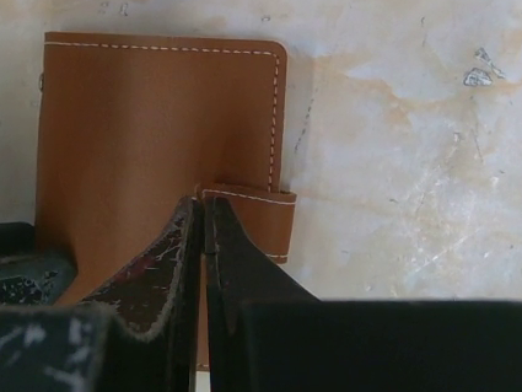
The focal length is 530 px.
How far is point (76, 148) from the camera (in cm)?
16.9
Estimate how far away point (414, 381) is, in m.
0.03
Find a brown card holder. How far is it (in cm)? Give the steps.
Position in the image: (161, 105)
Edge pixels: (38, 168), (279, 168)
Apparent size = 279 - 38 = 241 px
Physical size ~ 7.8 cm
Distance from the camera = focal length * physical size / apparent size = 530 * 7.8 / 241 = 17.2 cm
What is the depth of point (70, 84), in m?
0.17
